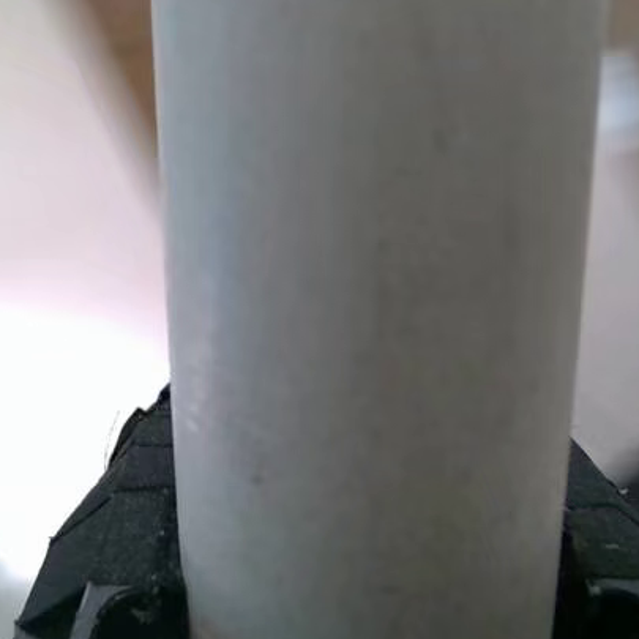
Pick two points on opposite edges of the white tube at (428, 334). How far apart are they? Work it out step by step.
Physical size ≈ 3.6 cm
Opposite edges: (171, 334), (575, 334)
Size in pixels = 575 - 171 = 404 px
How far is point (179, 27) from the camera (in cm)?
5.6
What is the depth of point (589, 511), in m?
0.07
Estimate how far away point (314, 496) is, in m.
0.05
